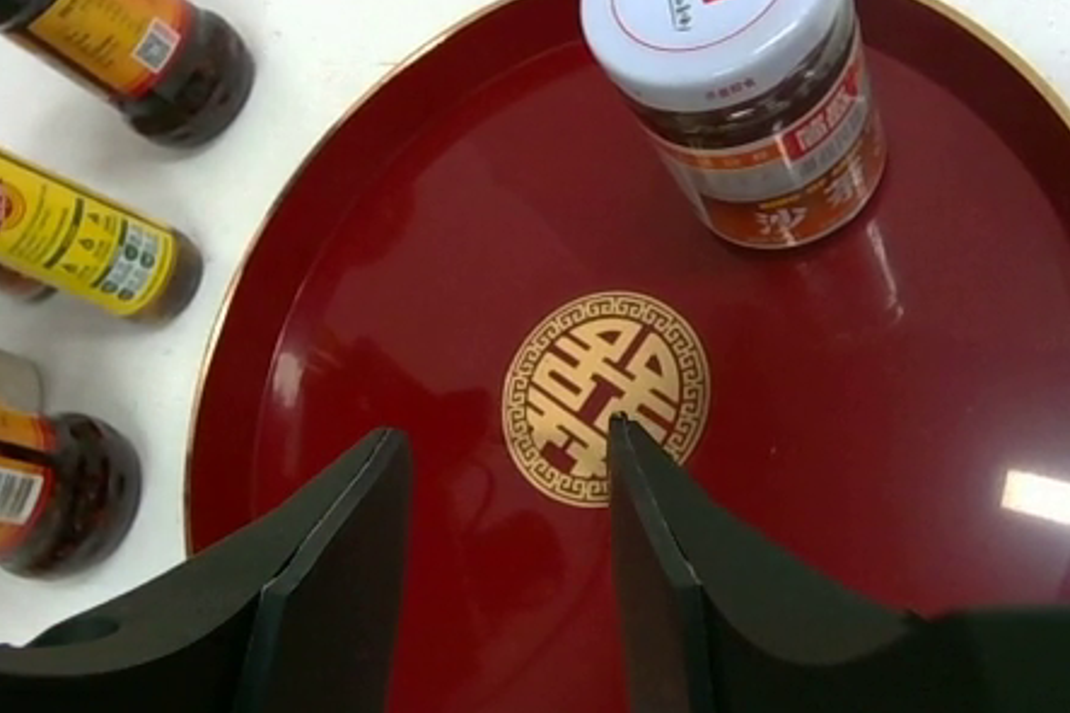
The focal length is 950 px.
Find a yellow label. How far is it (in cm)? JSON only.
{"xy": [20, 216], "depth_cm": 33.8}
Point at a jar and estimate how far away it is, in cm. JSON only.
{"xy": [718, 13], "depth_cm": 21.5}
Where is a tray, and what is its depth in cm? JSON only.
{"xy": [928, 392], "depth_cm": 26.0}
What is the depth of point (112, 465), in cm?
37.0
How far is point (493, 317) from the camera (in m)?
0.331
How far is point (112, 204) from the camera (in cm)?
37.4
